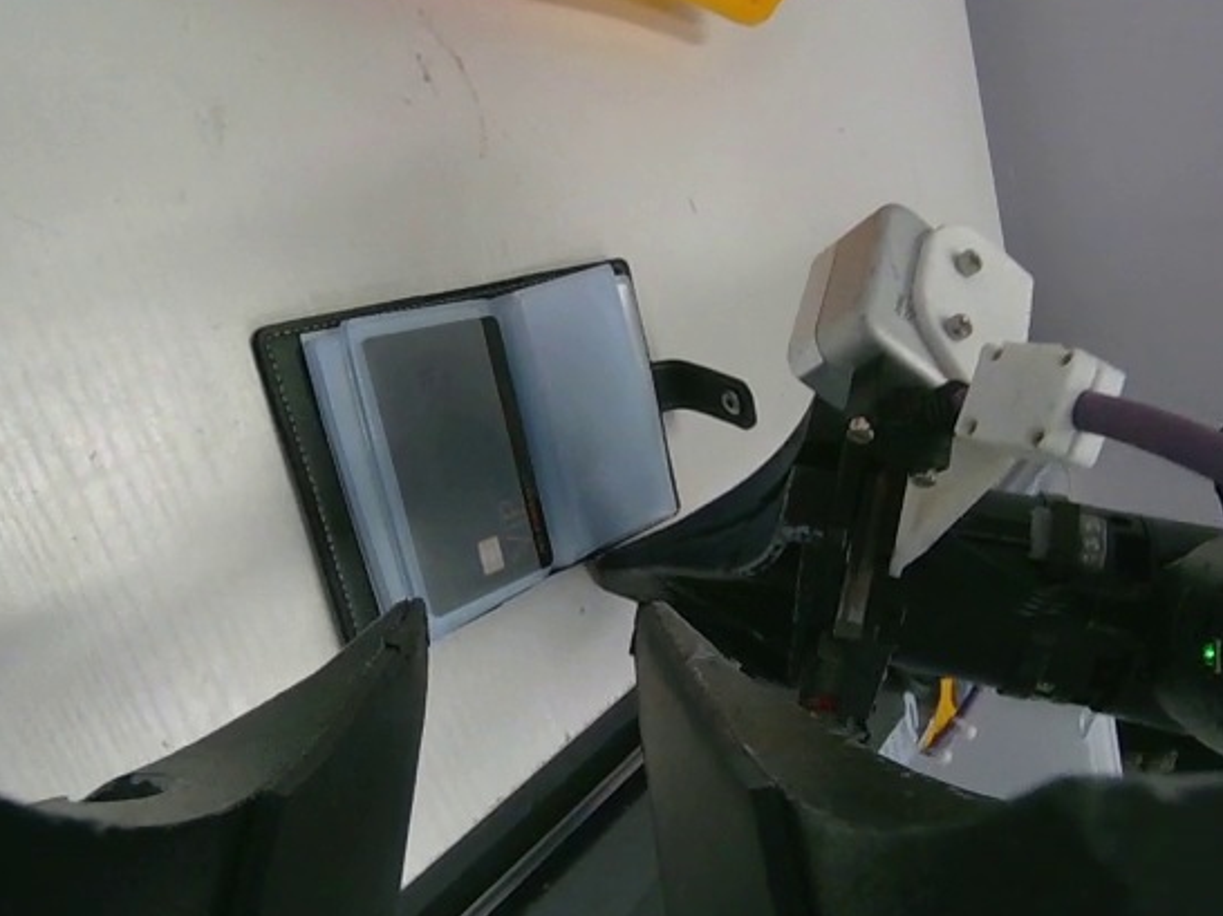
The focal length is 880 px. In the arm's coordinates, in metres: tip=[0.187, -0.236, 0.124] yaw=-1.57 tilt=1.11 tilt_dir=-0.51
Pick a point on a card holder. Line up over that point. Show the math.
Card holder: at (475, 442)
Spot straight below the gripper: (222, 587)
Error right in the image: about 0.077 m
Error up in the image: about 0.043 m
Image right, in the arm's axes = (cos(yaw), sin(yaw)) = (cos(-1.57), sin(-1.57)) = (0.001, -1.000)
Image up, in the arm's axes = (-sin(yaw), cos(yaw)) = (1.000, 0.001)
Move = error right * image right + error up * image up = 0.077 * (0.001, -1.000) + 0.043 * (1.000, 0.001) = (0.043, -0.077) m
New position = tip + move = (0.187, -0.236) + (0.043, -0.077) = (0.230, -0.313) m
Length of the move = sqrt(0.043^2 + (-0.077)^2) = 0.088 m
Already lined up (within 0.02 m)? 0.088 >= 0.02, so no
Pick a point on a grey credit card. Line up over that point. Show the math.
Grey credit card: at (440, 379)
Spot straight below the gripper: (222, 587)
Error right in the image: about 0.063 m
Error up in the image: about 0.061 m
Image right, in the arm's axes = (cos(yaw), sin(yaw)) = (cos(-1.57), sin(-1.57)) = (0.001, -1.000)
Image up, in the arm's axes = (-sin(yaw), cos(yaw)) = (1.000, 0.001)
Move = error right * image right + error up * image up = 0.063 * (0.001, -1.000) + 0.061 * (1.000, 0.001) = (0.061, -0.063) m
New position = tip + move = (0.187, -0.236) + (0.061, -0.063) = (0.248, -0.299) m
Length of the move = sqrt(0.061^2 + (-0.063)^2) = 0.088 m
Already lined up (within 0.02 m)? 0.088 >= 0.02, so no
